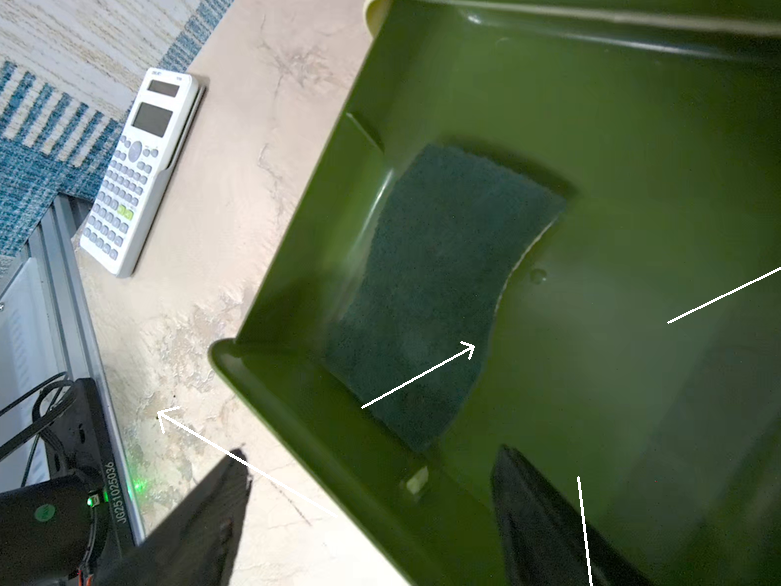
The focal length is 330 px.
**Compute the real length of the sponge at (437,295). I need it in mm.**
124 mm

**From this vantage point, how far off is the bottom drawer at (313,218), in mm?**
167 mm

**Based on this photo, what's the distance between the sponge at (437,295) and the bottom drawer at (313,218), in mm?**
70 mm

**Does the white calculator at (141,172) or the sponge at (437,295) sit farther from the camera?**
the white calculator

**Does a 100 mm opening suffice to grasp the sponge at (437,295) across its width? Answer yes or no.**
yes

